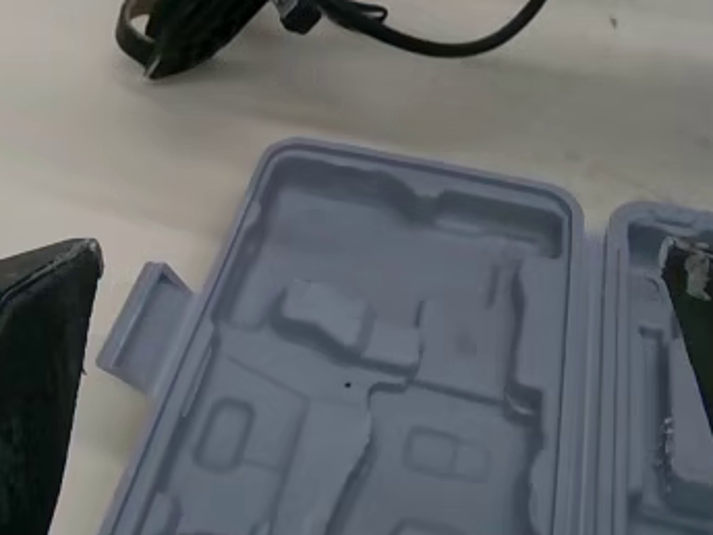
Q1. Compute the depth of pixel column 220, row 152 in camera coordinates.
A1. 33.5cm

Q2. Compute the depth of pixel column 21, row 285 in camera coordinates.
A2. 7.7cm

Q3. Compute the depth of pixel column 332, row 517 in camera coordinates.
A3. 23.7cm

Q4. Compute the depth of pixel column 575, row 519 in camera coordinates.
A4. 22.9cm

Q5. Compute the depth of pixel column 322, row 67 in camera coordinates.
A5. 37.0cm

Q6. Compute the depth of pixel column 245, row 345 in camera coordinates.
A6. 26.8cm

